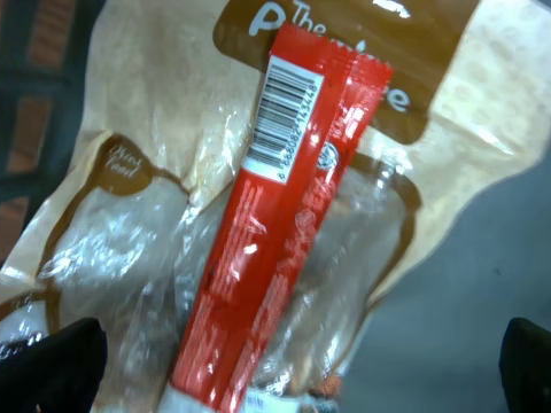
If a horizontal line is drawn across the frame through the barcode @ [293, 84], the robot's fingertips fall below it.
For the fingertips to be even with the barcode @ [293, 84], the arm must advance 5.0 cm.
